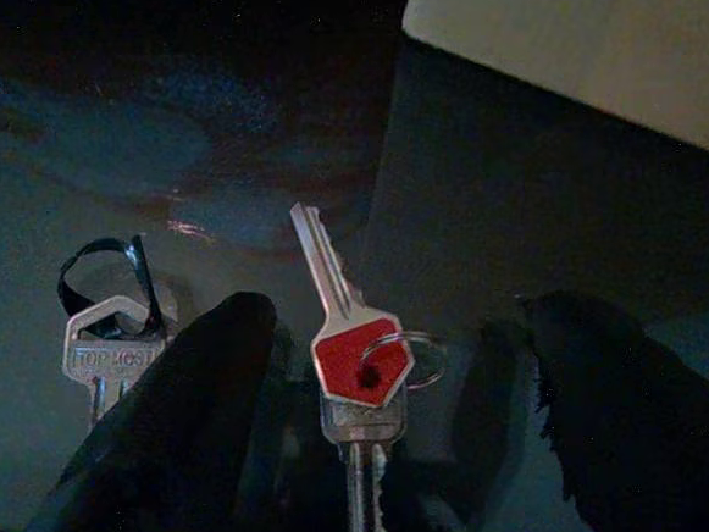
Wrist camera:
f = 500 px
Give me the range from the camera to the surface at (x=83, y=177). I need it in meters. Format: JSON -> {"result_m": 0.134}
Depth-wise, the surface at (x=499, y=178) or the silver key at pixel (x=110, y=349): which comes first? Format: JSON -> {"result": "silver key at pixel (x=110, y=349)"}
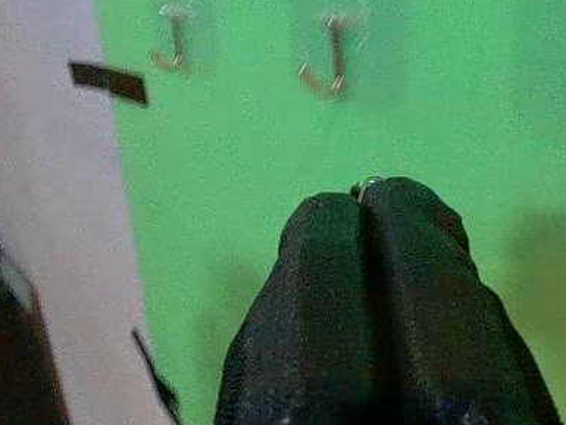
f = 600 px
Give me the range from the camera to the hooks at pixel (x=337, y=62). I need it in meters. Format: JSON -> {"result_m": 0.198}
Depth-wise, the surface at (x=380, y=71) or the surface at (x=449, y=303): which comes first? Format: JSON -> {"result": "surface at (x=449, y=303)"}
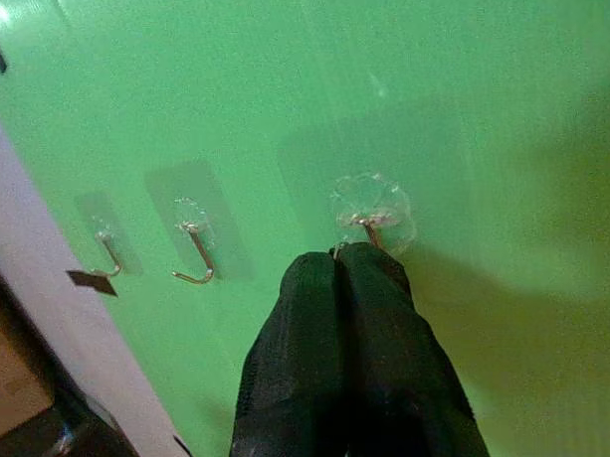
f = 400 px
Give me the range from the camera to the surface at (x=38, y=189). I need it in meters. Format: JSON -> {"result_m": 0.300}
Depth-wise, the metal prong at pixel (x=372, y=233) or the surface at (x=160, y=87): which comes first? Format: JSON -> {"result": "metal prong at pixel (x=372, y=233)"}
